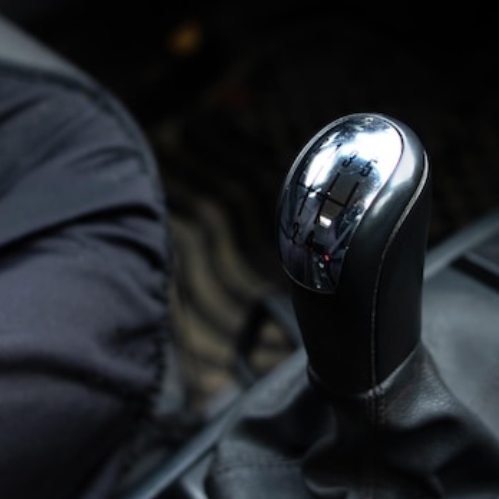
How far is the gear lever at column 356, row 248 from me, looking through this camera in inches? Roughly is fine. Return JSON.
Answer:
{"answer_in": 23}
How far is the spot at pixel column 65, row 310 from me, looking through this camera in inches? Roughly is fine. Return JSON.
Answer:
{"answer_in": 29}
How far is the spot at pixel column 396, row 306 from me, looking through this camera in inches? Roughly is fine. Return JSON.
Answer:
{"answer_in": 25}
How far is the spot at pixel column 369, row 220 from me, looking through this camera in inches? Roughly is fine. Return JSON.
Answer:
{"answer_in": 23}
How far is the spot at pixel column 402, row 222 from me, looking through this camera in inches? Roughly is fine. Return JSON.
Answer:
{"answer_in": 23}
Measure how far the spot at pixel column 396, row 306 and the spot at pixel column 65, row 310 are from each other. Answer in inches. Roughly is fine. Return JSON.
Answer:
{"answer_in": 7}
